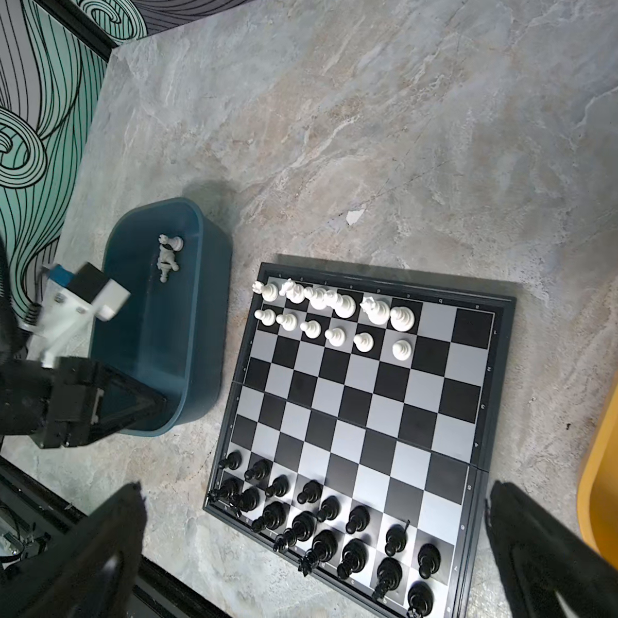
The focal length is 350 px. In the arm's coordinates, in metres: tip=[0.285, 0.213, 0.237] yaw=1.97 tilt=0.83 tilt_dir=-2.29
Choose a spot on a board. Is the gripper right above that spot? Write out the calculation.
Board: pixel (369, 402)
Spot straight below the gripper: (427, 435)
Error right in the image ≈ -0.046 m
Error up in the image ≈ 0.024 m
Image right, in the arm's axes = (cos(yaw), sin(yaw)) = (cos(1.97), sin(1.97)) = (-0.389, 0.921)
Image up, in the arm's axes = (-sin(yaw), cos(yaw)) = (-0.921, -0.389)
Move = error right × image right + error up × image up = -0.046 × (-0.389, 0.921) + 0.024 × (-0.921, -0.389) = (-0.004, -0.052) m
Goal = tip + move = (0.285, 0.213) + (-0.004, -0.052) = (0.281, 0.161) m
Distance to move = √((-0.004)² + (-0.052)²) = 0.052 m
Lined up (within 0.02 m)? 0.052 ≥ 0.02, so no
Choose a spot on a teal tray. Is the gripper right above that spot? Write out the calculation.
Teal tray: pixel (150, 346)
Spot straight below the gripper: (427, 435)
Error right in the image ≈ -0.352 m
Error up in the image ≈ 0.092 m
Image right, in the arm's axes = (cos(yaw), sin(yaw)) = (cos(1.97), sin(1.97)) = (-0.389, 0.921)
Image up, in the arm's axes = (-sin(yaw), cos(yaw)) = (-0.921, -0.389)
Move = error right × image right + error up × image up = -0.352 × (-0.389, 0.921) + 0.092 × (-0.921, -0.389) = (0.052, -0.360) m
Goal = tip + move = (0.285, 0.213) + (0.052, -0.360) = (0.337, -0.147) m
Distance to move = √(0.052² + (-0.360)²) = 0.364 m
Lined up (within 0.02 m)? 0.364 ≥ 0.02, so no
